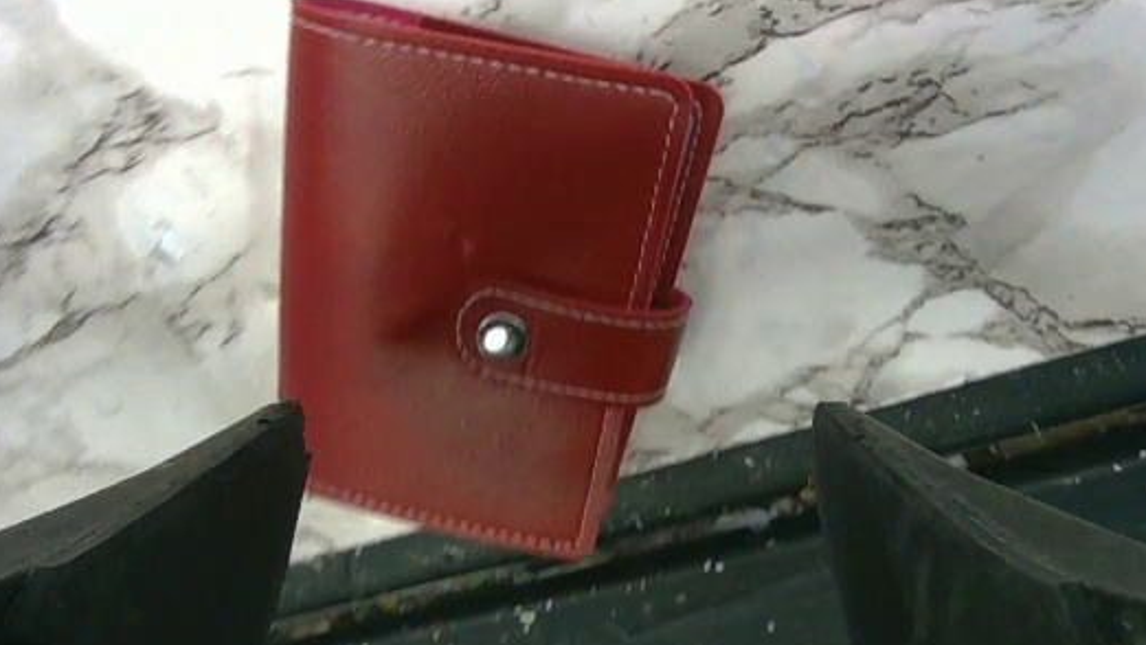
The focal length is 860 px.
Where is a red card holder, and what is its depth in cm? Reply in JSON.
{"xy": [492, 189], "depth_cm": 15.4}
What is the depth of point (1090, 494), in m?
0.192
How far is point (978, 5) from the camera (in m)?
0.150
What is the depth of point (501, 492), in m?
0.181
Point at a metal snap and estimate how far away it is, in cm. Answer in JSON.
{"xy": [503, 336], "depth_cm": 16.3}
